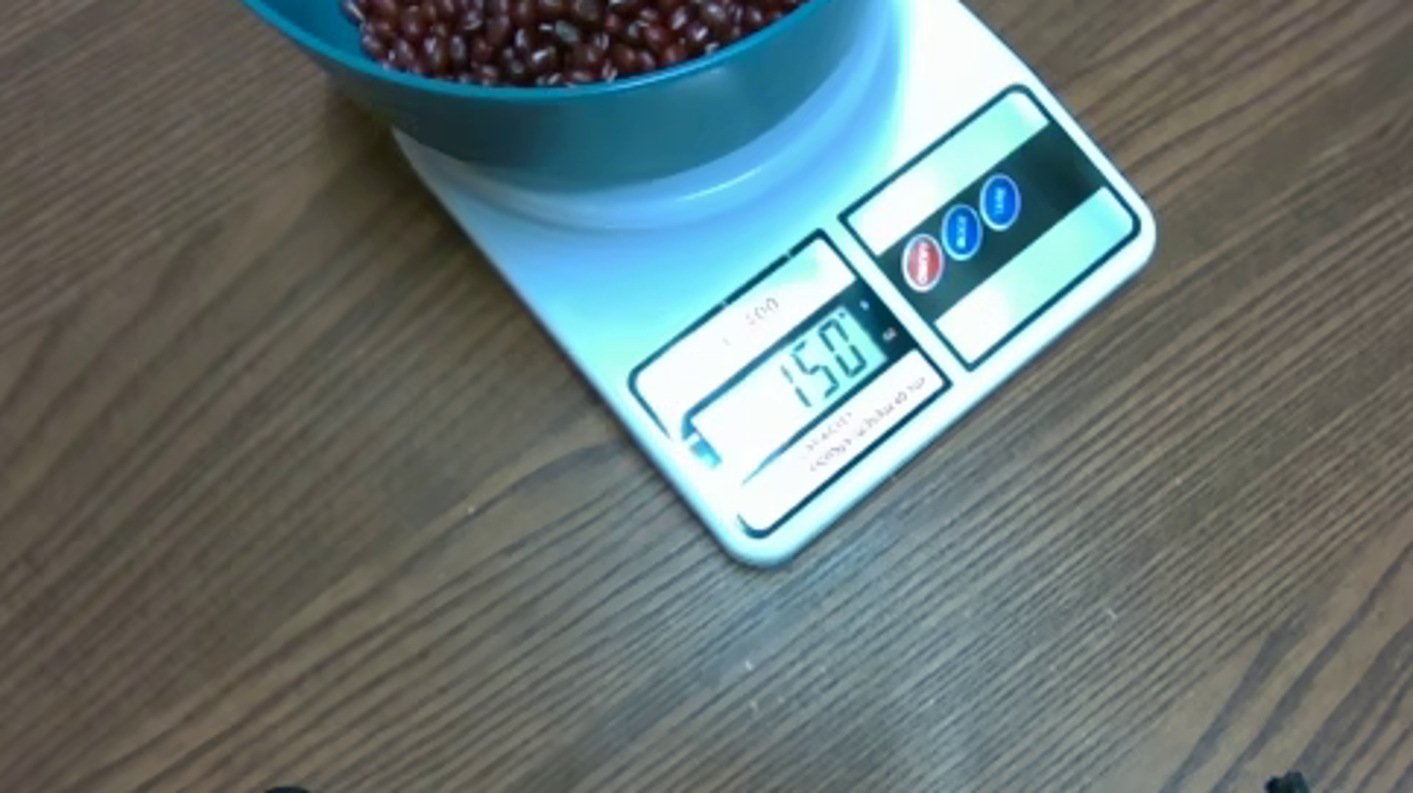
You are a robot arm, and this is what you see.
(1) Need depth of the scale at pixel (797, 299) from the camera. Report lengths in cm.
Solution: 25.4 cm
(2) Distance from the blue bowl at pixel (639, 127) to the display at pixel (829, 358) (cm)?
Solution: 8.2 cm
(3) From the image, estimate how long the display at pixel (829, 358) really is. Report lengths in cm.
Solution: 5.6 cm
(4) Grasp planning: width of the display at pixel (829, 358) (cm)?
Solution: 2.0 cm
